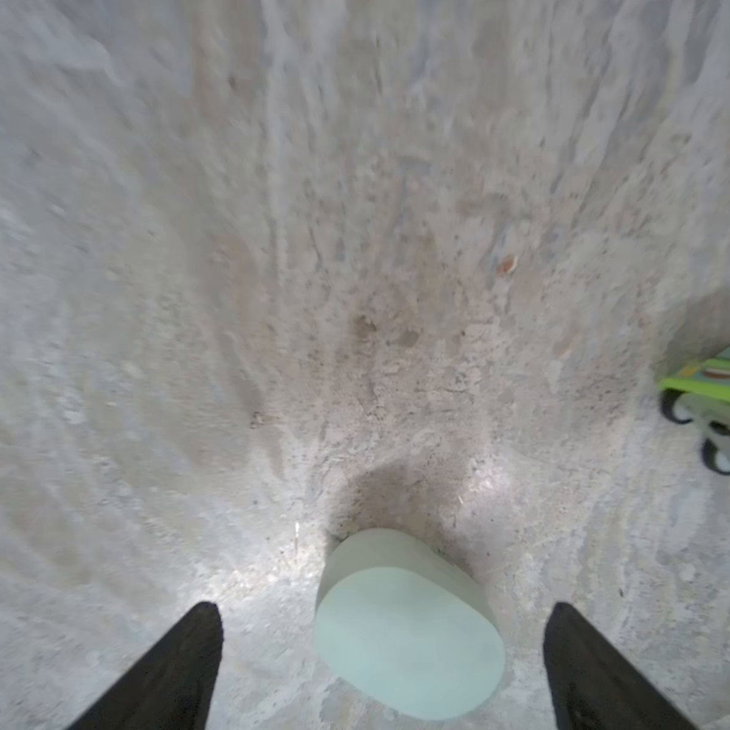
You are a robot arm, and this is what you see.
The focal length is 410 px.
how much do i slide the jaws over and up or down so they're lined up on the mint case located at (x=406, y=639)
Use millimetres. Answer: right: 8, down: 25
